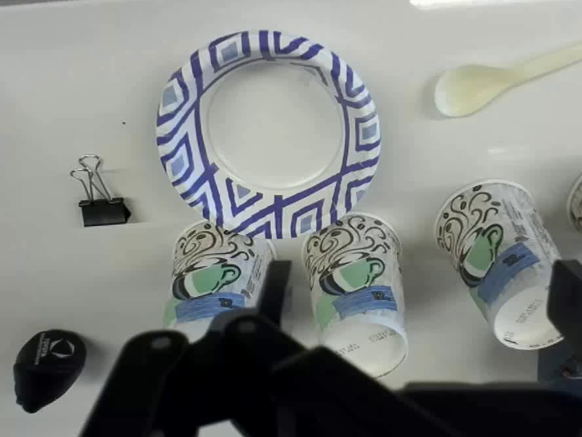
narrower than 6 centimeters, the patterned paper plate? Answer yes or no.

no

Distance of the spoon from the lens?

roughly 33.7 centimeters

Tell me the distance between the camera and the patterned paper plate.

roughly 37.6 centimeters

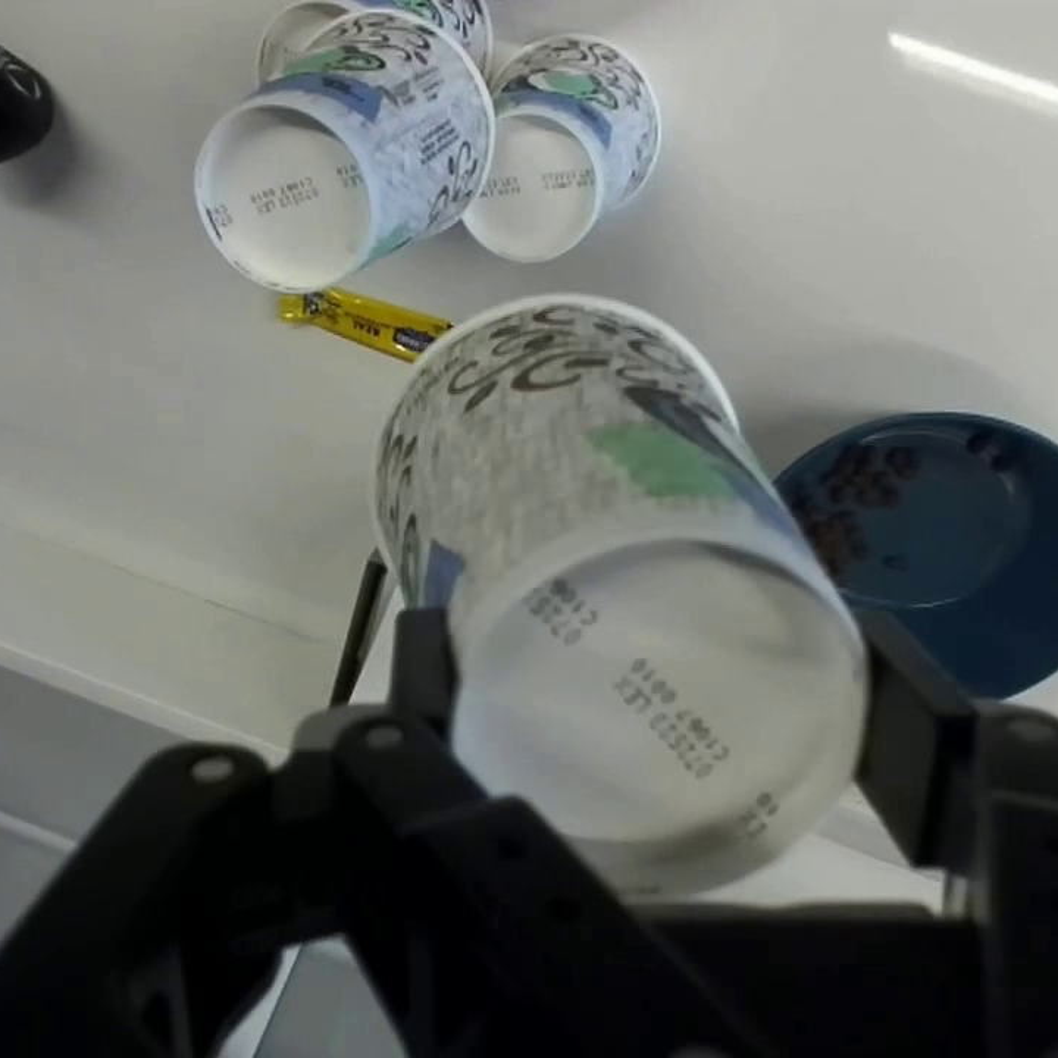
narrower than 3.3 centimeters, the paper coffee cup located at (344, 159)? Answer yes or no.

no

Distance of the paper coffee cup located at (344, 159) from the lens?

roughly 33.3 centimeters

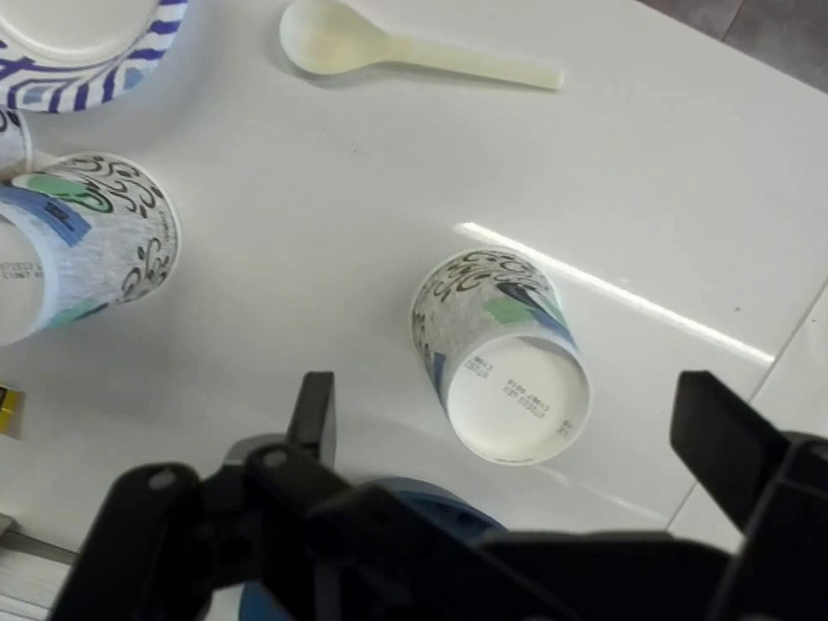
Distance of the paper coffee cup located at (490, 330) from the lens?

roughly 26.2 centimeters

